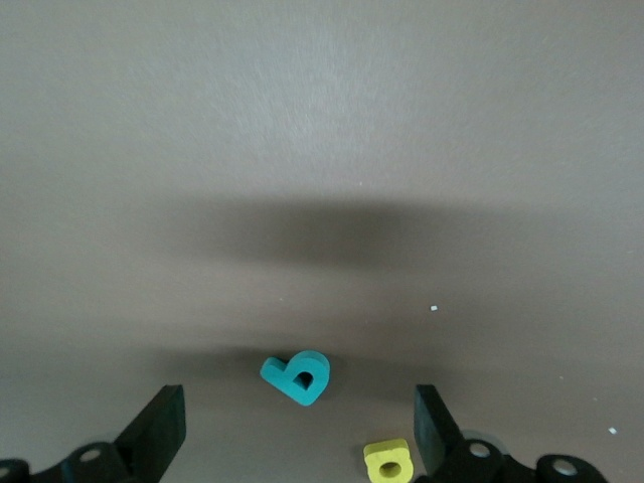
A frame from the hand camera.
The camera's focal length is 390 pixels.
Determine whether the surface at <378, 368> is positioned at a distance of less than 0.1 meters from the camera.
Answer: No
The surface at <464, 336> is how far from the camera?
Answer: Approx. 0.197 meters
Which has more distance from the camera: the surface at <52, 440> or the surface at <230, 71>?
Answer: The surface at <52, 440>
